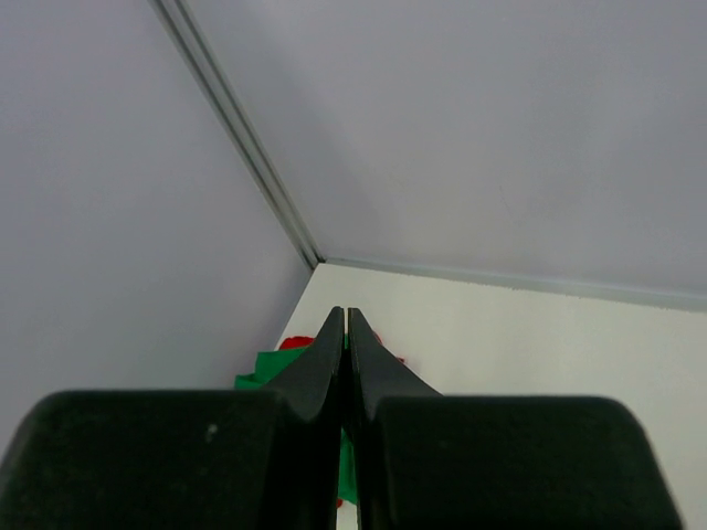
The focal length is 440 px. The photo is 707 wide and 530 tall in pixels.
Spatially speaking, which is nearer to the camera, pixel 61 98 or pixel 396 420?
pixel 396 420

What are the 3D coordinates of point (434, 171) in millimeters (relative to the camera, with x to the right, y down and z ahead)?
(111, -132, 600)

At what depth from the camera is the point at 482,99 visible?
48.9cm

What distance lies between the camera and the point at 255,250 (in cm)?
73.7

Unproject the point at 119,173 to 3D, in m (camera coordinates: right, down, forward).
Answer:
(-0.277, -0.111, 0.509)

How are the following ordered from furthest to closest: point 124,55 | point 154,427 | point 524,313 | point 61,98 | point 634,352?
point 524,313, point 634,352, point 124,55, point 61,98, point 154,427

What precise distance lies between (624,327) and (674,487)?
0.206 meters

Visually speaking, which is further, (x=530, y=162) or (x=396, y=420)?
(x=530, y=162)

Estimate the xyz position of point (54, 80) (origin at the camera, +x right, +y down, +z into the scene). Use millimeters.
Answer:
(-304, -190, 435)

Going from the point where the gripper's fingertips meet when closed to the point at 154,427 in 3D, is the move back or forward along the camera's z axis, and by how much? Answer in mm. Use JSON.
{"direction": "back", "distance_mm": 116}

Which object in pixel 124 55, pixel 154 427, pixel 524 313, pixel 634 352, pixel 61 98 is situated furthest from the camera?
pixel 524 313

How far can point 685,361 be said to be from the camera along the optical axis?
554 mm

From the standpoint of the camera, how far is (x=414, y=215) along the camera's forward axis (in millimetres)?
685

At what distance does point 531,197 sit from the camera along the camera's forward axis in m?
0.571

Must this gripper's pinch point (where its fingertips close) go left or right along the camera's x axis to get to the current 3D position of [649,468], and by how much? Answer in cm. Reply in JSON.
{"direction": "right", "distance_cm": 2.5}

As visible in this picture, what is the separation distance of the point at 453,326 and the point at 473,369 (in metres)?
0.080

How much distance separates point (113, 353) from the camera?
0.525 meters

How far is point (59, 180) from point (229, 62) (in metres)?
0.266

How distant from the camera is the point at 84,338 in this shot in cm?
49.2

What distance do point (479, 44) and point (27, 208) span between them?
0.486m

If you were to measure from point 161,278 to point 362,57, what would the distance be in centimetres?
38.0

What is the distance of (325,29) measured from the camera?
49.2 centimetres

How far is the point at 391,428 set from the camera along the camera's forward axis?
36 millimetres

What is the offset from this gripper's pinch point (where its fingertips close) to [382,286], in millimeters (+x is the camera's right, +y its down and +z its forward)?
(54, 16, 633)

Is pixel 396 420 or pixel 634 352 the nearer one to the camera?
pixel 396 420

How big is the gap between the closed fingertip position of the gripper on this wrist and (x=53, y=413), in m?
0.117

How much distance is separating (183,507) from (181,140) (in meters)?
0.621
